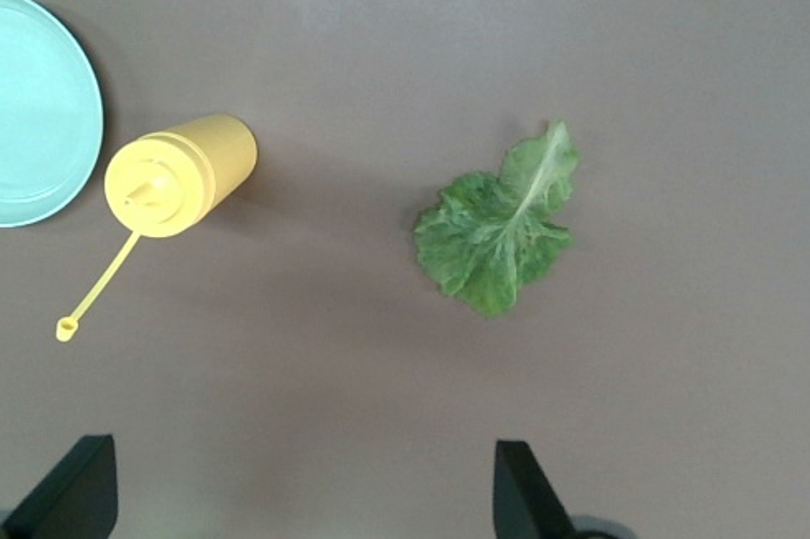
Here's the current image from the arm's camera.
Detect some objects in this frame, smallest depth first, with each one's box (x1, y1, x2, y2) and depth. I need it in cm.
- yellow squeeze bottle: [56, 114, 257, 342]; 38.1 cm
- green lettuce leaf: [413, 121, 578, 317]; 53.6 cm

